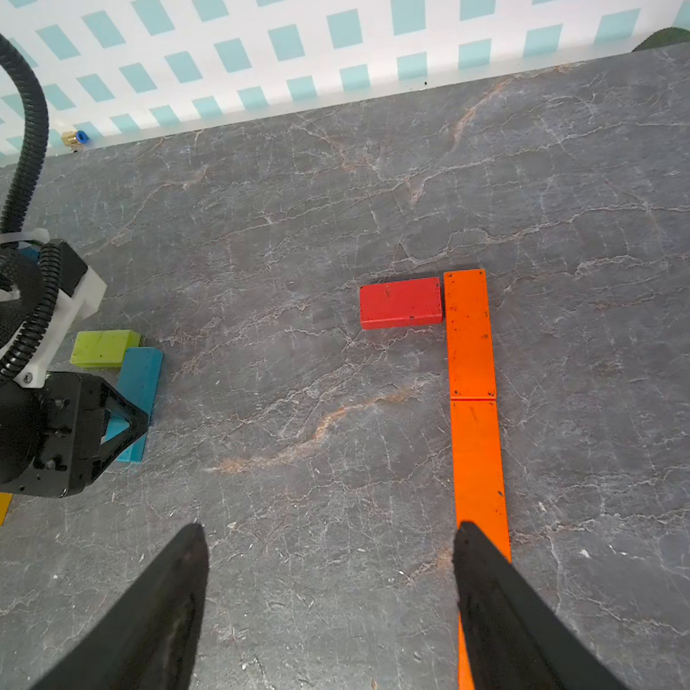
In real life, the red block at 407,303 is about 60 mm long.
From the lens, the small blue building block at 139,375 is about 329 mm away.
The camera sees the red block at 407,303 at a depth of 288 mm.
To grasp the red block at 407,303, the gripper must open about 32 mm.
